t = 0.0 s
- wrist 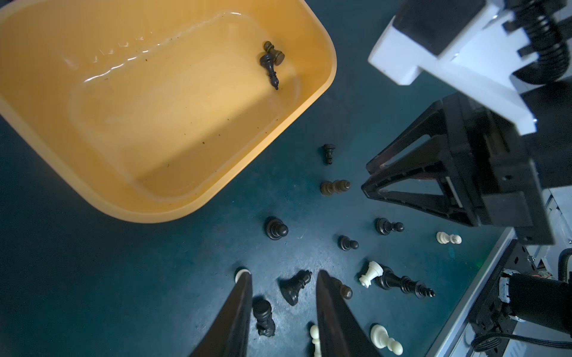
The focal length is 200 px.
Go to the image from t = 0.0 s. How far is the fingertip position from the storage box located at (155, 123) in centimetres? 18.2
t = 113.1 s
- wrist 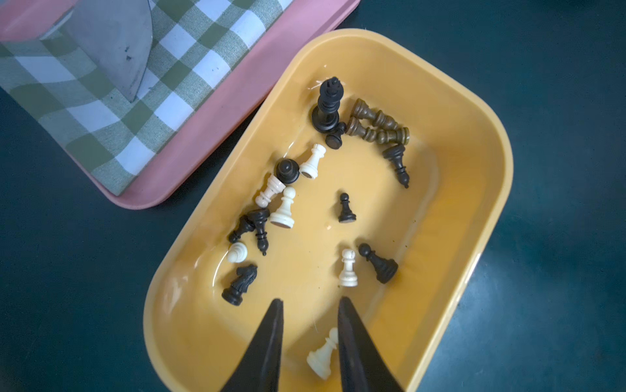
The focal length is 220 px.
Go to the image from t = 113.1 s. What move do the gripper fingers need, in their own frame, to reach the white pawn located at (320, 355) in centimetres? 0.8 right, 9.9 down, 3.7 forward
